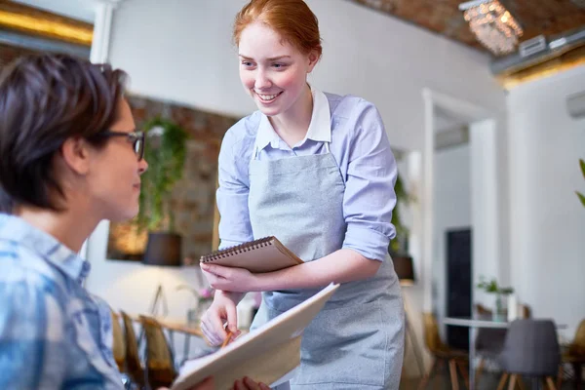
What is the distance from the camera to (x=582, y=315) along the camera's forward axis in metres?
6.78

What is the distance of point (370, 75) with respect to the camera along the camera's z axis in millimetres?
6188

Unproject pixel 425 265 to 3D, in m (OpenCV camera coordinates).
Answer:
(1.46, 0.78, 6.39)

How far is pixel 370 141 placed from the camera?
1250 mm

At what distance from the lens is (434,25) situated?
22.3 feet

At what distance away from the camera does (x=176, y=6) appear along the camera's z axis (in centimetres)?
502

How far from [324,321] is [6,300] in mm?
704

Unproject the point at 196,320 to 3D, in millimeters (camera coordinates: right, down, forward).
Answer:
(-726, 947, 4395)

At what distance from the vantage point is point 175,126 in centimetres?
489

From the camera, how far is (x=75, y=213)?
0.80 m

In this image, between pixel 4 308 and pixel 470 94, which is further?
pixel 470 94

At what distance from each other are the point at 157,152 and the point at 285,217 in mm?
3756

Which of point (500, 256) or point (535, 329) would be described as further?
point (500, 256)

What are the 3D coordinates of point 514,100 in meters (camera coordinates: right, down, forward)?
(3.00, -1.27, 7.86)

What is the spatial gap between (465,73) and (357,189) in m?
6.62

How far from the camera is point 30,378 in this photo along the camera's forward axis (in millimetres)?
629

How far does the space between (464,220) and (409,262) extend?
4.05 meters

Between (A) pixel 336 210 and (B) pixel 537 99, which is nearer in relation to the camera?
(A) pixel 336 210

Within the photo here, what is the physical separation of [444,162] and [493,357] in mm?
5125

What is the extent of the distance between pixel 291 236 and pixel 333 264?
144 millimetres

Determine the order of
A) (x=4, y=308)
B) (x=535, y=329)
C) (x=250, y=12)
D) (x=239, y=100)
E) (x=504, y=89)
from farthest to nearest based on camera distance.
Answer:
(x=504, y=89) > (x=239, y=100) > (x=535, y=329) > (x=250, y=12) > (x=4, y=308)

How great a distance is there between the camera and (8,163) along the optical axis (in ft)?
2.47

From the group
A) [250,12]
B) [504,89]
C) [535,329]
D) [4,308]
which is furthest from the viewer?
[504,89]
